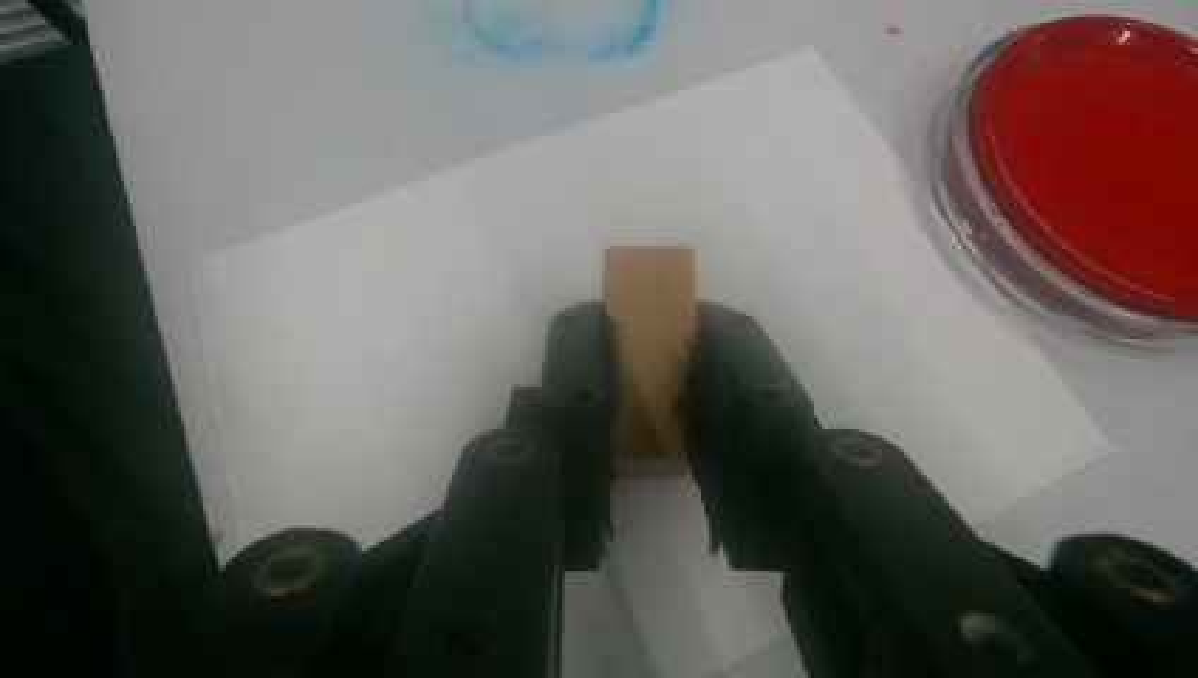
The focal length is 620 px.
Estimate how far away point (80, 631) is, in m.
0.104
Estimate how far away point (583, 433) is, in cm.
7.8
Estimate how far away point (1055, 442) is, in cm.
12.0
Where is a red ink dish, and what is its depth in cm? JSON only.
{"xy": [1066, 131], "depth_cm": 13.1}
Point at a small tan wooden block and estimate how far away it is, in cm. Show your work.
Location: (651, 300)
Endpoints: (649, 250), (649, 473)
Size in the image = 473 - 250 = 223 px
True size ≈ 3.6 cm
Depth = focal length * true size / size in the image = 620 * 3.6 / 223 = 10.0 cm
